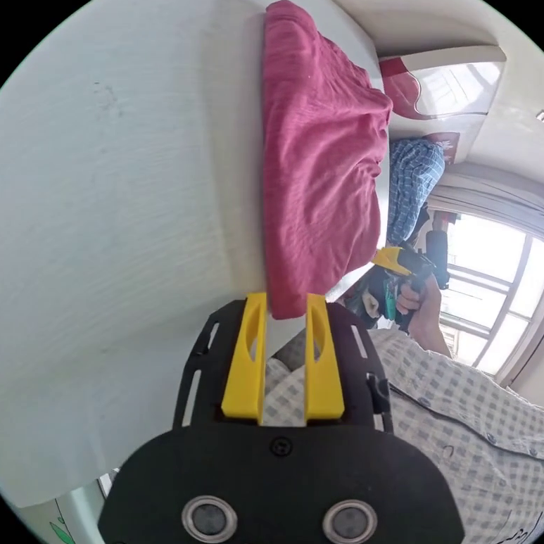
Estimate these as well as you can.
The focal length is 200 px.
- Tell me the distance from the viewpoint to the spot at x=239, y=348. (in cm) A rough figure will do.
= 8
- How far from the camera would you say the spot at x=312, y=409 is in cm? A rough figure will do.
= 6
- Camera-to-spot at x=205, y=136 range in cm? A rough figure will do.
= 11
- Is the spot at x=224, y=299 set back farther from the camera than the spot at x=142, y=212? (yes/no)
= Yes
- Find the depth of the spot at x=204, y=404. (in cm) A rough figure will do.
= 6
